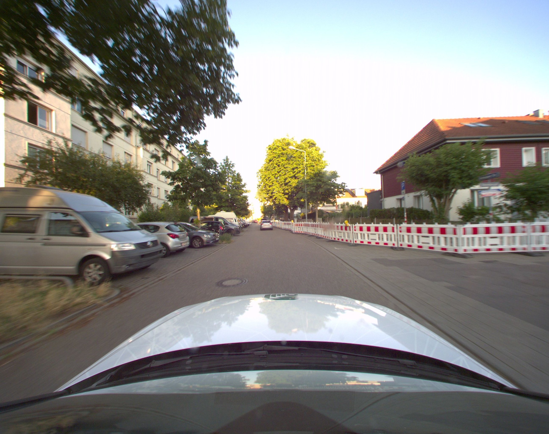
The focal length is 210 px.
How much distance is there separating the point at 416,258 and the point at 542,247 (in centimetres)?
444

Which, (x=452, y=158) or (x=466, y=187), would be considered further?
(x=466, y=187)

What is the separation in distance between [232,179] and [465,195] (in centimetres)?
2389

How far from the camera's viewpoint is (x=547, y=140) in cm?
1321

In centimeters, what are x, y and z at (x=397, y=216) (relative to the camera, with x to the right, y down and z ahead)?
(950, 8, 1642)

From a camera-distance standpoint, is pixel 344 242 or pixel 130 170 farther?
pixel 130 170

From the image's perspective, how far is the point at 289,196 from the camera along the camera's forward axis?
36.4 meters

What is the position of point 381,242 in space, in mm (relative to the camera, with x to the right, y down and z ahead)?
(4787, 1243, 9546)

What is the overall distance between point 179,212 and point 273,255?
952 inches

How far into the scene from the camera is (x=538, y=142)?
1317cm

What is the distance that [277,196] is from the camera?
35.7 metres

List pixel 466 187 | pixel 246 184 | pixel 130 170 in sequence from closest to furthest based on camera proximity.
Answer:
1. pixel 466 187
2. pixel 130 170
3. pixel 246 184

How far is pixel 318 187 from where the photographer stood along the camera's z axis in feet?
65.5

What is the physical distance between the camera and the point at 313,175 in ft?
66.9

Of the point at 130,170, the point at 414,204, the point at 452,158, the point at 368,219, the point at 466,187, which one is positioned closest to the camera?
the point at 452,158

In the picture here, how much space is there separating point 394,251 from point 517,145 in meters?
13.1

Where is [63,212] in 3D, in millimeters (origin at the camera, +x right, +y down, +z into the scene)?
(-5847, -79, 5576)

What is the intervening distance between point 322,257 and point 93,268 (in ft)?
22.0

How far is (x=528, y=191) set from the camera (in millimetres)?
9532

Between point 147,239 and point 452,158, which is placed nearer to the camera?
point 147,239

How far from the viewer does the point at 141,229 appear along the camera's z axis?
628 cm

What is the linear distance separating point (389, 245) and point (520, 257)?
13.1 feet

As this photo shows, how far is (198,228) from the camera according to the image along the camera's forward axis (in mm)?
12084
